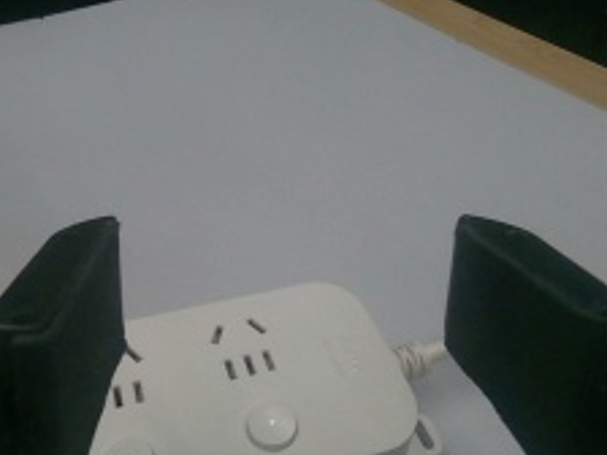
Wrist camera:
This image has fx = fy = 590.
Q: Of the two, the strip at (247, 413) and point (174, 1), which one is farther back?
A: Probably point (174, 1).
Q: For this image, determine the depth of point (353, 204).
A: I'd estimate 30.5 centimeters.
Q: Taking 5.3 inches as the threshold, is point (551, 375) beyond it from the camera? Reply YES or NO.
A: NO
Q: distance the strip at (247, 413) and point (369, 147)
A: Roughly 20.3 centimeters in a straight line.
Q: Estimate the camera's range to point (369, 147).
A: 34.4 centimeters or so.
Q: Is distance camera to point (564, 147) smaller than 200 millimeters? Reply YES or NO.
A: NO
